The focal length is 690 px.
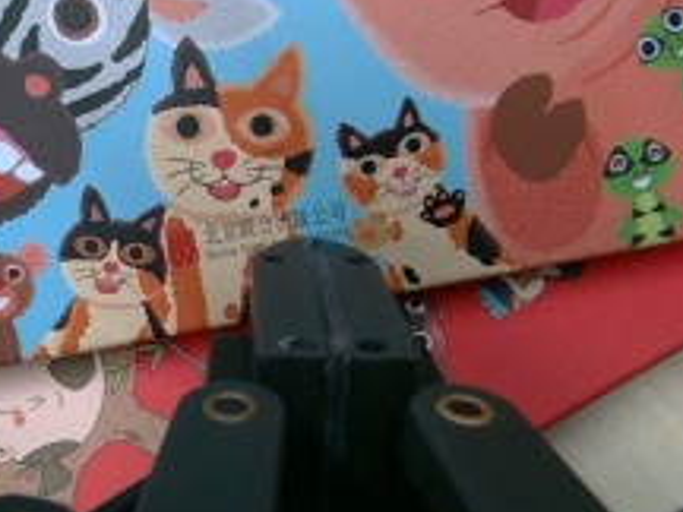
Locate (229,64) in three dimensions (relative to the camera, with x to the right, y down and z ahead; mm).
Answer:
(-18, -31, 108)

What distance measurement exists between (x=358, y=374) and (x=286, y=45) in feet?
0.194

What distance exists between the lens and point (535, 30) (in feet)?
0.446

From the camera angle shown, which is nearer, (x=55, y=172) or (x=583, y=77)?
(x=55, y=172)

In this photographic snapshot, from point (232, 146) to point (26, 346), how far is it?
0.164ft

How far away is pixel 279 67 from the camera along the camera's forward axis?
0.110m

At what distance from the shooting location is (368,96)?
0.125 meters

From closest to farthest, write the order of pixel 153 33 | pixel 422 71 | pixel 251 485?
pixel 251 485 < pixel 153 33 < pixel 422 71

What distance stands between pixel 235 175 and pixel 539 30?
0.216ft

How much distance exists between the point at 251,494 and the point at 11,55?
9.0cm

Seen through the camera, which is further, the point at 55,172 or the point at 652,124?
the point at 652,124

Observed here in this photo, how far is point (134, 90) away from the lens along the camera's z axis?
0.351 feet

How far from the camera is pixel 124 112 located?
0.353ft

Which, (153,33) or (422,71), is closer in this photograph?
(153,33)

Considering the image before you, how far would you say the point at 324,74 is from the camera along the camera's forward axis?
0.112 m

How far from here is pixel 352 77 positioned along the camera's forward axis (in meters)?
0.117

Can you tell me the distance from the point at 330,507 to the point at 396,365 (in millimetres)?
19

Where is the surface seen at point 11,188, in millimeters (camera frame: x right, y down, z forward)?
(-55, -11, 107)

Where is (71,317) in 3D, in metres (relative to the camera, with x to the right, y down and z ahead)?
(-0.047, 0.011, 0.114)

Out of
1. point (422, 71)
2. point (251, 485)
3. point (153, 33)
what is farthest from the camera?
point (422, 71)

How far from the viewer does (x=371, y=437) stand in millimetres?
76

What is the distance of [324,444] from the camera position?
0.076 m

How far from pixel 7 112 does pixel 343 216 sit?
5.9cm
